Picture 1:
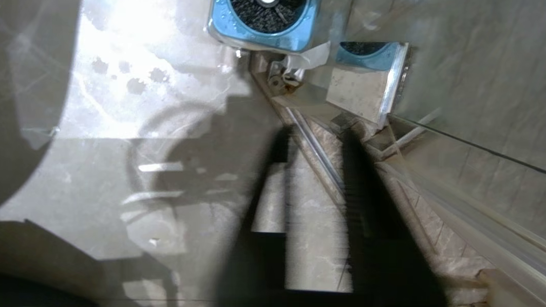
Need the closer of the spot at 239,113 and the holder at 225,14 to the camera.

The holder at 225,14.

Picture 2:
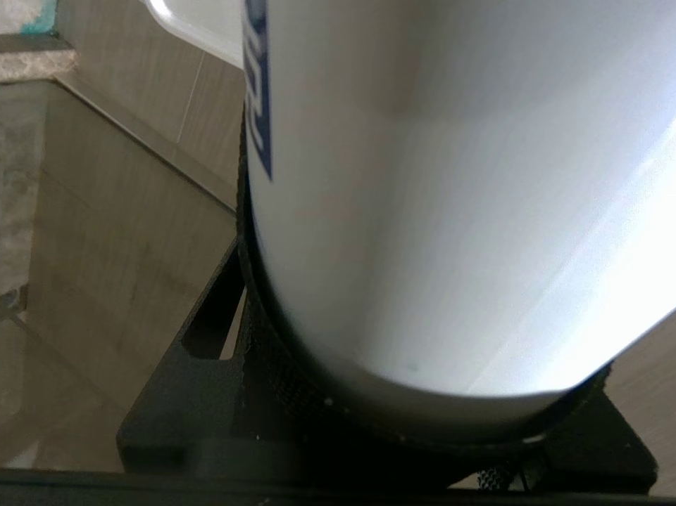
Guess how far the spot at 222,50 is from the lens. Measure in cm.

Approx. 26.6 cm.

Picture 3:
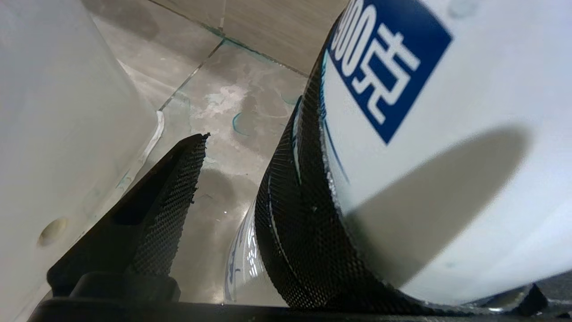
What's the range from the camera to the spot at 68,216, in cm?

Approx. 18.3 cm.

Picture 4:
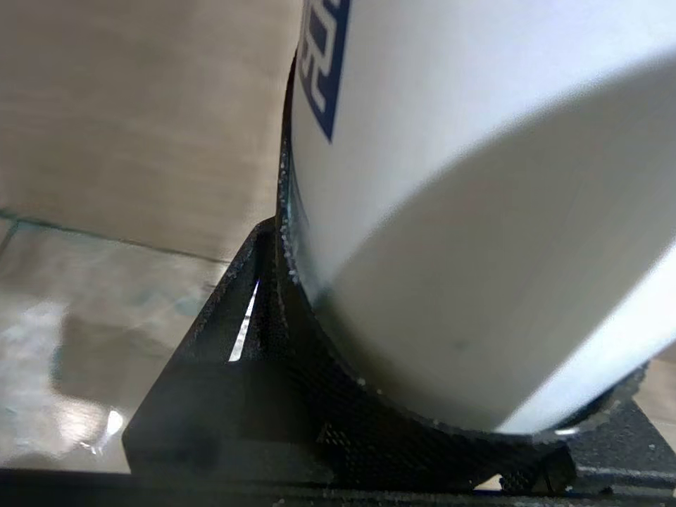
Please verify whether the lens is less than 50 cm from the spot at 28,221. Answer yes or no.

Yes.

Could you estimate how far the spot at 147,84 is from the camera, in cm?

Approx. 28.2 cm.

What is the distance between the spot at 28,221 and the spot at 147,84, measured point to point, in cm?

Approx. 19.7 cm.

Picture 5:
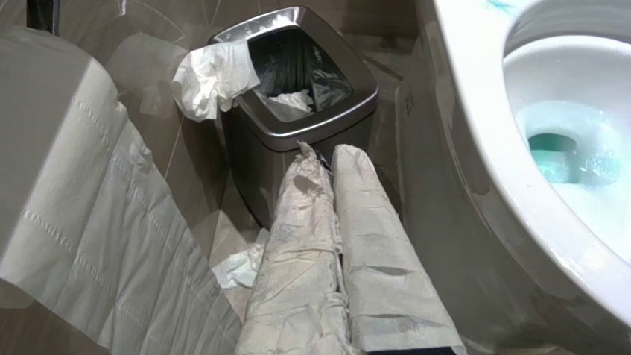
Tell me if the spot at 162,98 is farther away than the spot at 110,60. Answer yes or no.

Yes.

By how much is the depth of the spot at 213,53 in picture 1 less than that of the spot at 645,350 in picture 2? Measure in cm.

8.9 cm.

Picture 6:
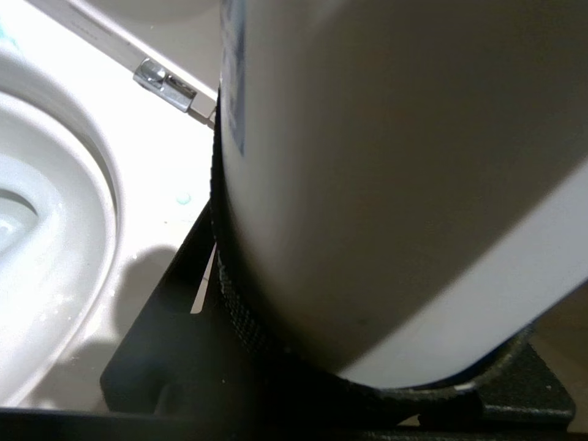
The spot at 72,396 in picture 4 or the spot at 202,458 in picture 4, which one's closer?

The spot at 202,458 in picture 4.

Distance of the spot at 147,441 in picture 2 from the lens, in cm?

Approx. 6.7 cm.

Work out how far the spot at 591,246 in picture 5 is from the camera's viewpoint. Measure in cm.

Approx. 38.9 cm.

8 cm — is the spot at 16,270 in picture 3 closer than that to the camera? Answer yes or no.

No.

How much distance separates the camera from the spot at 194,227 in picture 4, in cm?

Approx. 39.1 cm.

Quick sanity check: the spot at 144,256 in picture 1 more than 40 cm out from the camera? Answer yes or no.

Yes.

